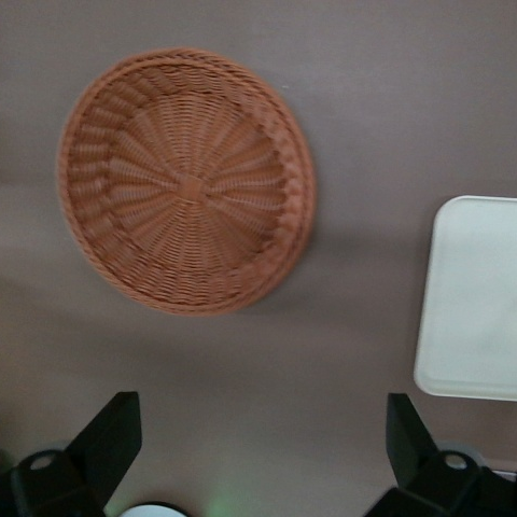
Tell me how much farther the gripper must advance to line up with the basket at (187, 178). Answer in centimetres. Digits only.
35.6

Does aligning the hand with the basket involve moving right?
No

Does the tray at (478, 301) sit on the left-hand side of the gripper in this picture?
No

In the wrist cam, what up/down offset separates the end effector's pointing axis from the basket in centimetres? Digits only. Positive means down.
-9.8

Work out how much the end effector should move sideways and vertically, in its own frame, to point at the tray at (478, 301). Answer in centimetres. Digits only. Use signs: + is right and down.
24.2, 5.4

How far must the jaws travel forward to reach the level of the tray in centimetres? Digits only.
35.7

